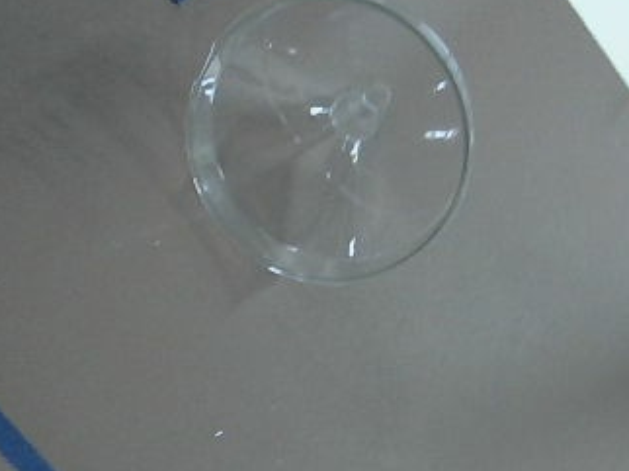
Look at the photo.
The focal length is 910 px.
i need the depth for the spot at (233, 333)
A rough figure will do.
0.37 metres

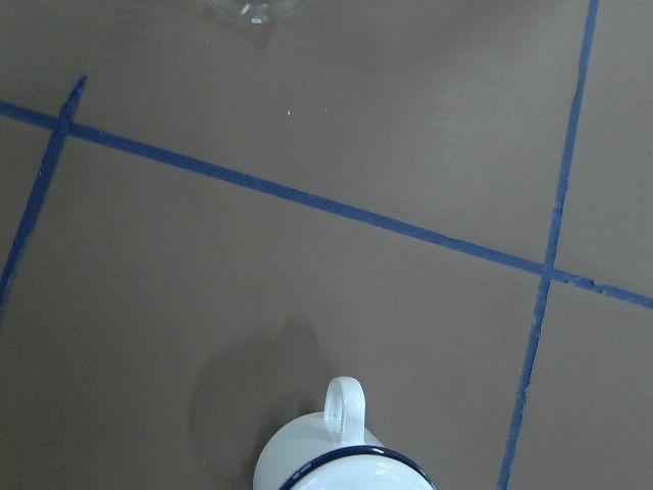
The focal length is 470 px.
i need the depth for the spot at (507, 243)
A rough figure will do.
0.40 metres

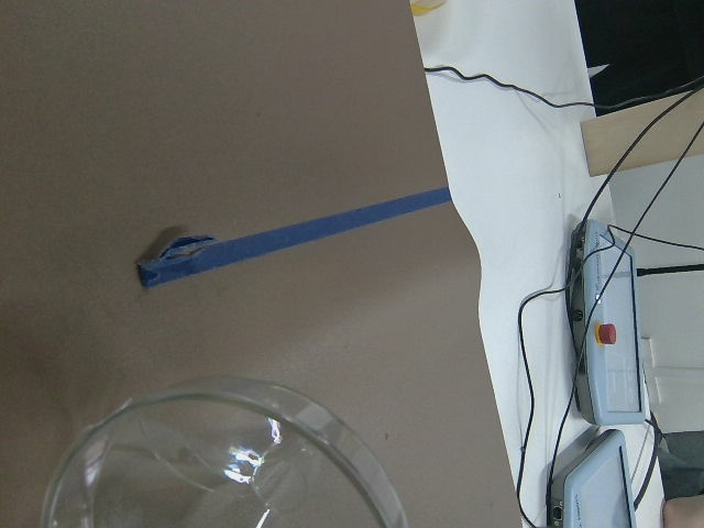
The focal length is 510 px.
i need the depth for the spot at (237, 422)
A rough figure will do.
0.22 metres

